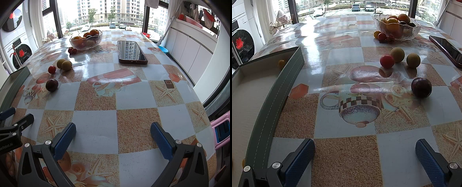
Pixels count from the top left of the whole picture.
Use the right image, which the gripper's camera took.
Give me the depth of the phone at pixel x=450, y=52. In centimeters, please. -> 21cm.
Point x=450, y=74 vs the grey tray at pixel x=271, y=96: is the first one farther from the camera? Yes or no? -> Yes.
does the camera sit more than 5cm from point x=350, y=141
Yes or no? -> Yes.
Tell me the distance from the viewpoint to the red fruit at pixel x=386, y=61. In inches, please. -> 7in.
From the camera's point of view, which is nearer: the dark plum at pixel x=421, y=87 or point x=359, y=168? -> Point x=359, y=168.
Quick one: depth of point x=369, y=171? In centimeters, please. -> 9cm.
